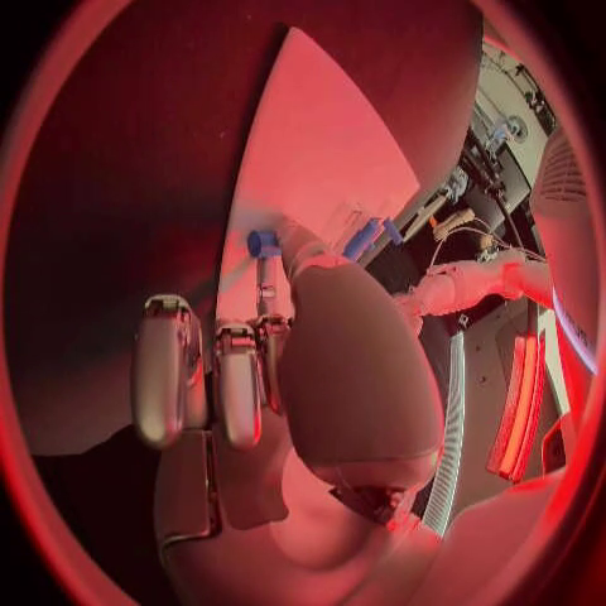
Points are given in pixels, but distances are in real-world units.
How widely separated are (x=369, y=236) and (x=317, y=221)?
7.4 centimetres

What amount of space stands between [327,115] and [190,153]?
0.076 meters

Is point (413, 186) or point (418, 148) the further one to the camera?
point (413, 186)

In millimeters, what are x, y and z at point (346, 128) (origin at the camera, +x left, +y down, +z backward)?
(-31, -94, -88)

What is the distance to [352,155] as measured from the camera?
11.2 centimetres

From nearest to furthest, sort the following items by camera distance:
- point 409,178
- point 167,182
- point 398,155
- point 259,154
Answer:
point 167,182, point 259,154, point 398,155, point 409,178

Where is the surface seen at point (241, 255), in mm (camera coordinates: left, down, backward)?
(45, -30, -127)

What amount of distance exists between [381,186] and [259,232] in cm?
16.4

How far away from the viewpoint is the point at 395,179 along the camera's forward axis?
0.189m

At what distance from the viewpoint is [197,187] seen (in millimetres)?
67

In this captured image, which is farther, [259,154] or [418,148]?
[418,148]

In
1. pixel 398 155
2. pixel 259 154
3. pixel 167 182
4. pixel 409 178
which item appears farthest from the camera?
pixel 409 178

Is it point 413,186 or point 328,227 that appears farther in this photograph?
point 413,186

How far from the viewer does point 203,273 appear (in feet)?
0.379

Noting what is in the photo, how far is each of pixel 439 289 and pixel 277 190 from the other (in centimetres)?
45.8

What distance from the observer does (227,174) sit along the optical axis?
0.074 m

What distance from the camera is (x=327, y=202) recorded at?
0.143m

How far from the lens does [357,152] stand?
111mm

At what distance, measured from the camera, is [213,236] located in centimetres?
9.8

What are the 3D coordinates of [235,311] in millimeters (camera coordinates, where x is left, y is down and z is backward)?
(75, 8, -190)

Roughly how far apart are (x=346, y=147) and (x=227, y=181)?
8.6 centimetres

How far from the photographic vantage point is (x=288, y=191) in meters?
0.106

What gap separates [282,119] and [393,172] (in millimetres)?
171
